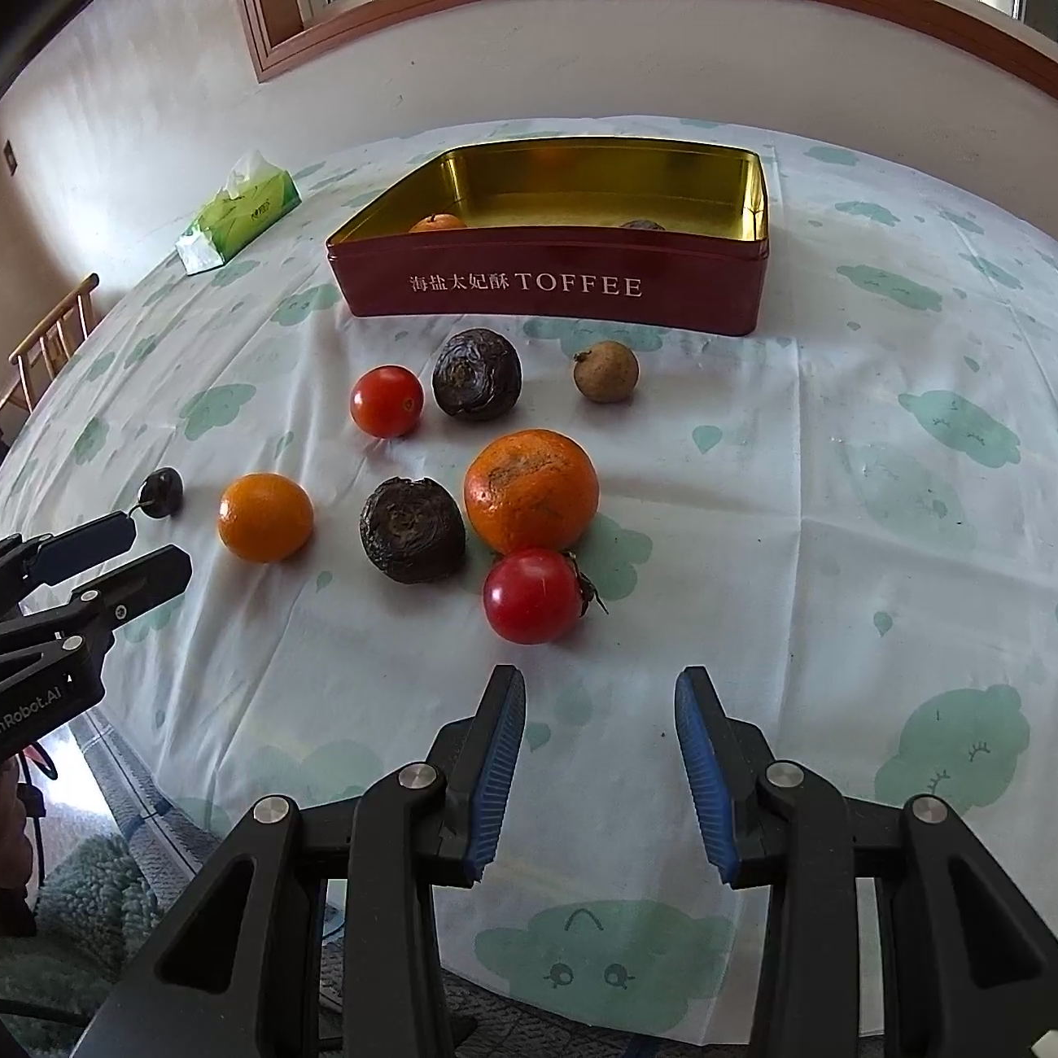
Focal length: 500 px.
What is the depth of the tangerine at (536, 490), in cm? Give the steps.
Physical size ≈ 4.1 cm
Edge pixels: (463, 495), (598, 486)
Size in pixels = √((598 - 463)² + (495 - 486)²) = 135 px
Distance from the camera = focal length · physical size / size in pixels = 500 · 4.1 / 135 = 15.2 cm
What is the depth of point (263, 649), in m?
0.15
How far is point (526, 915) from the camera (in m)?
0.11
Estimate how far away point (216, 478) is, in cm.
19.8
